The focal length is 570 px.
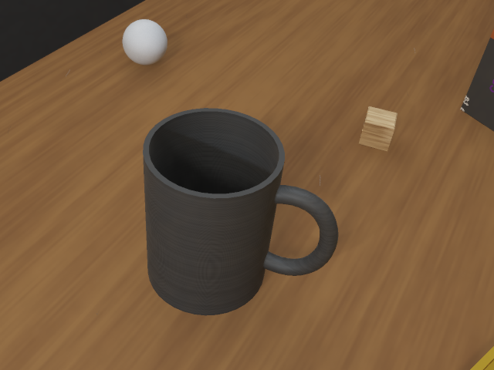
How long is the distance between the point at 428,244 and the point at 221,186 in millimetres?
148

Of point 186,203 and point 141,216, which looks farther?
point 141,216

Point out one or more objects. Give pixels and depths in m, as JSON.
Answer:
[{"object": "ball", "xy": [144, 42], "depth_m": 0.495}, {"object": "mug", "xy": [220, 230], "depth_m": 0.284}]

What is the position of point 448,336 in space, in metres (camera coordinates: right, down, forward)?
(0.118, 0.089, 0.336)

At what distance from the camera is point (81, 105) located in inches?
18.48

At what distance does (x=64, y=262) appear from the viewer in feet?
1.15

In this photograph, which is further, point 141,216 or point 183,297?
point 141,216

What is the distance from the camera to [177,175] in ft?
1.12

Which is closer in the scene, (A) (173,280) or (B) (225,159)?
(A) (173,280)

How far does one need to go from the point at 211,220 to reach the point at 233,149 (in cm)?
6.9

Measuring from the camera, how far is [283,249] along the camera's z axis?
1.229ft

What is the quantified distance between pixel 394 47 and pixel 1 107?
383 mm

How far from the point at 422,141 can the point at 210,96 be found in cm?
18.3

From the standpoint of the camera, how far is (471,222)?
41.0cm

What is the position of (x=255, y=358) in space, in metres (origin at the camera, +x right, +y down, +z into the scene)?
(0.004, 0.095, 0.314)

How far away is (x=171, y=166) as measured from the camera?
13.09 inches

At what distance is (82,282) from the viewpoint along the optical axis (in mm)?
341

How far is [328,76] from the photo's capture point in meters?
0.54
